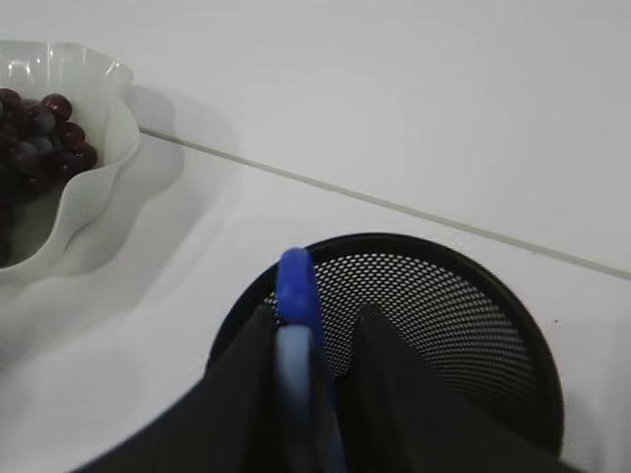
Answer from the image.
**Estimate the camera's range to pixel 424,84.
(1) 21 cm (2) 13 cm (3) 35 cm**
(3)

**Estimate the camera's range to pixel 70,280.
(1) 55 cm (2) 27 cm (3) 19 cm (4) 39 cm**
(2)

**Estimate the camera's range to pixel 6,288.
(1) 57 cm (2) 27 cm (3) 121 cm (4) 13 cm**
(2)

